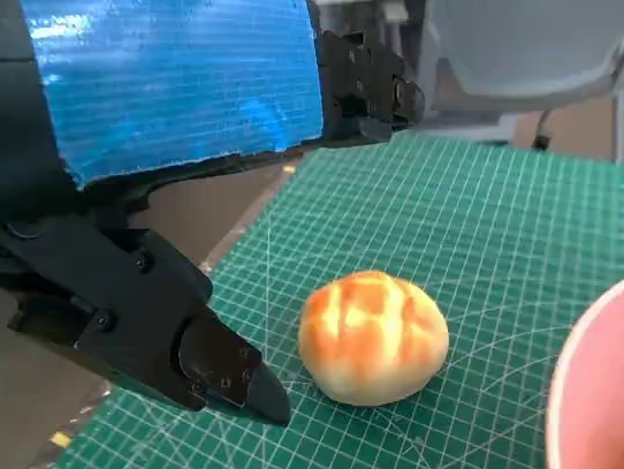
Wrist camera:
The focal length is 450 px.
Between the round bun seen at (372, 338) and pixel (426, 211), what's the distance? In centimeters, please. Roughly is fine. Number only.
15
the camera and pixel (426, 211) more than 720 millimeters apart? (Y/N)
N.
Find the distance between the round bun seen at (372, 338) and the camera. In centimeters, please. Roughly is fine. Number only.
21
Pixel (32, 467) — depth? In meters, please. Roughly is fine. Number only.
0.24
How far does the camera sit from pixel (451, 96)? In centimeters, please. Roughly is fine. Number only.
86
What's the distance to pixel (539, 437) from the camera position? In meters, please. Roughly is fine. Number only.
0.21
